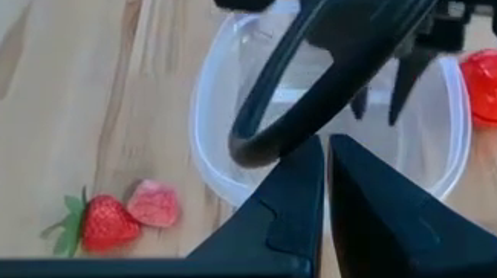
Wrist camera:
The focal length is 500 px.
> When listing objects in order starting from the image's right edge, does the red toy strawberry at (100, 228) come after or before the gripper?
after
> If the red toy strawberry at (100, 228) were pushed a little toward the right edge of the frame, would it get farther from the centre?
no
